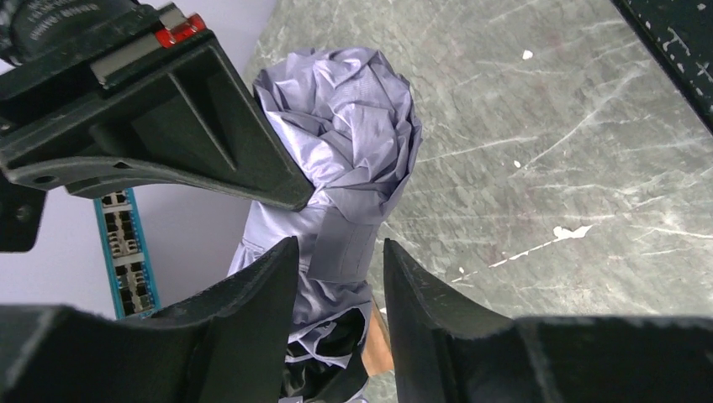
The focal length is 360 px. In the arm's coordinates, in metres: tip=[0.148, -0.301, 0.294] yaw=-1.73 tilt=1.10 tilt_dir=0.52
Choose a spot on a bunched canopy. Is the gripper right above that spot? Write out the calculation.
Bunched canopy: at (345, 109)
Going straight down, the gripper lands at: (350, 244)
Offset right in the image ≈ -0.005 m
Offset up in the image ≈ 0.056 m
Image right, in the arm's axes = (cos(yaw), sin(yaw)) = (cos(-1.73), sin(-1.73)) = (-0.159, -0.987)
Image up, in the arm's axes = (-sin(yaw), cos(yaw)) = (0.987, -0.159)
Move = offset right × image right + offset up × image up = -0.005 × (-0.159, -0.987) + 0.056 × (0.987, -0.159) = (0.056, -0.004) m
Goal = tip + move = (0.148, -0.301) + (0.056, -0.004) = (0.204, -0.305) m
Distance to move = √(0.056² + (-0.004)²) = 0.056 m
Lined up (within 0.02 m)? 0.056 ≥ 0.02, so no
